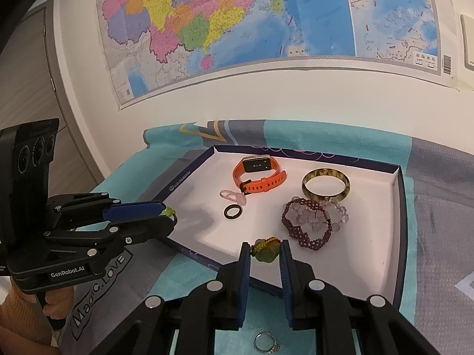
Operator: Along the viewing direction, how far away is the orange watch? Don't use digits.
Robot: Twenty-nine centimetres
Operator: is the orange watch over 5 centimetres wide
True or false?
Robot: True
